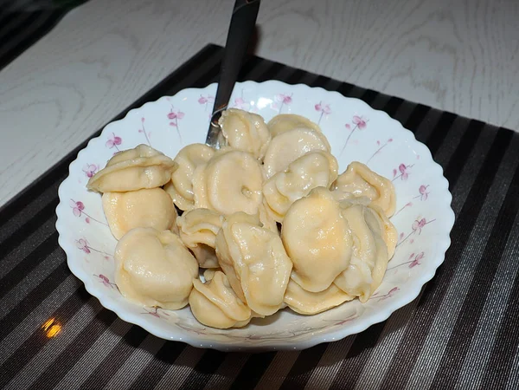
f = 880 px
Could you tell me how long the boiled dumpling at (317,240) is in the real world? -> 5.0 cm.
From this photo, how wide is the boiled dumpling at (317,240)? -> 3.3 cm.
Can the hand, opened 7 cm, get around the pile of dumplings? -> Nope.
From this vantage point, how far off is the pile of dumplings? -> 43.3 cm.
